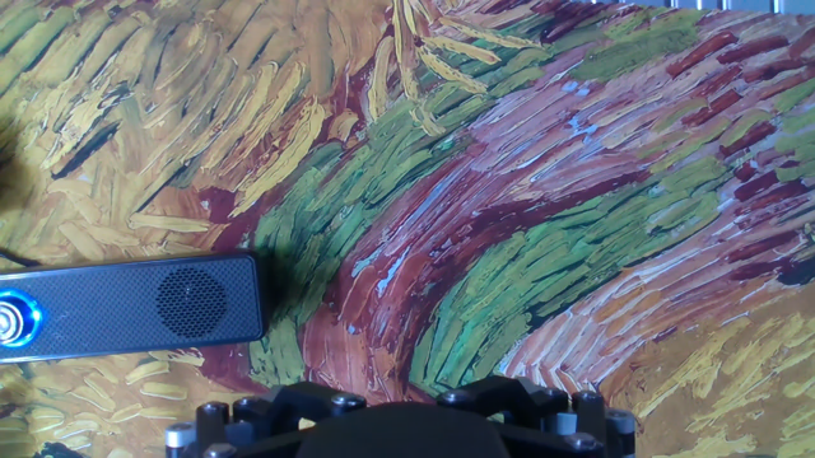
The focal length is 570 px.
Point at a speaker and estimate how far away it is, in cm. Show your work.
Location: (180, 303)
Endpoints: (125, 263), (133, 351)
Size in pixels = sqrt((133 - 125)**2 + (351 - 263)**2) = 88 px
Physical size ~ 5.8 cm
Depth = focal length * physical size / size in pixels = 570 * 5.8 / 88 = 37.6 cm
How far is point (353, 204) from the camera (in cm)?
42.7
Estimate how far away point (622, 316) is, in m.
0.432
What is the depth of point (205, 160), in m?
0.423
